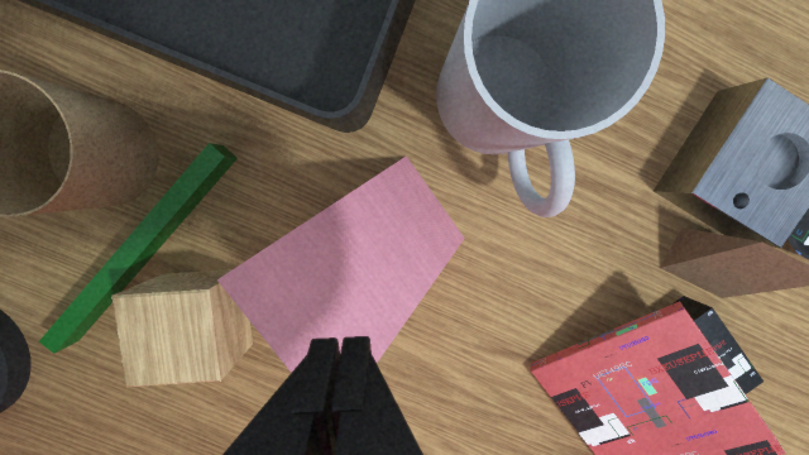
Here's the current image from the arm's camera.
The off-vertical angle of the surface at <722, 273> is 27 degrees.
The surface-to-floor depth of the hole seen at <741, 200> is 1 centimetre.
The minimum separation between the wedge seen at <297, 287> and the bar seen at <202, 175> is 6 centimetres.
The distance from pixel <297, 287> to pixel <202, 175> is 13 centimetres.
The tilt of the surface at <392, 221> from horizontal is 57 degrees.
